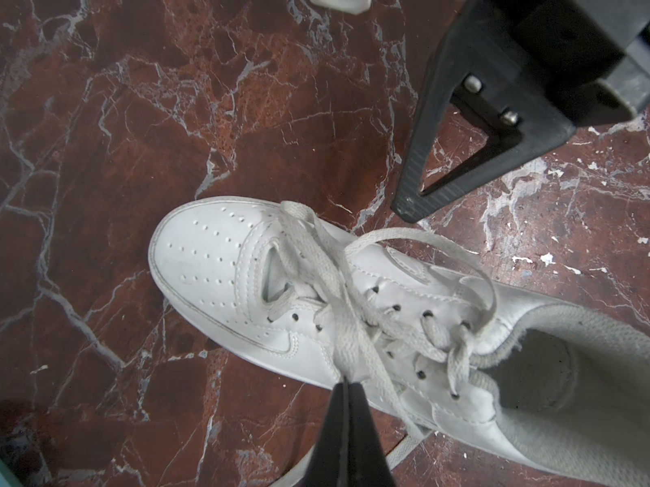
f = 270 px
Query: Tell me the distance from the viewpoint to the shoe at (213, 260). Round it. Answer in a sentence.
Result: From the lens, the shoe at (213, 260) is about 15 centimeters away.
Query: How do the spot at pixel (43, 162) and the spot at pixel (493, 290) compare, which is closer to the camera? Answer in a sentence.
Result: Between the spot at pixel (493, 290) and the spot at pixel (43, 162), the nearer to the camera turns out to be the spot at pixel (493, 290).
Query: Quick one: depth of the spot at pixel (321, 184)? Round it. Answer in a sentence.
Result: The spot at pixel (321, 184) appears at a camera distance of 21 centimeters.
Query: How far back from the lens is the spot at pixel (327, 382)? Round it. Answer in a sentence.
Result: The estimated depth of the spot at pixel (327, 382) from the camera is 16 centimeters.
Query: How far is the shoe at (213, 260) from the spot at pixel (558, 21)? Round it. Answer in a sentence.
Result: As the crow flies, the shoe at (213, 260) to the spot at pixel (558, 21) is 17 centimeters.
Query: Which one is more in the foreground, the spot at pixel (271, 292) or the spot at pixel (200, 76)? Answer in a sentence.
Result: Between the spot at pixel (271, 292) and the spot at pixel (200, 76), the one that comes first in depth is the spot at pixel (271, 292).
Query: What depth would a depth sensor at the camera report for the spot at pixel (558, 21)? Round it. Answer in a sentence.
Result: In camera coordinates, the spot at pixel (558, 21) has a depth of 8 centimeters.
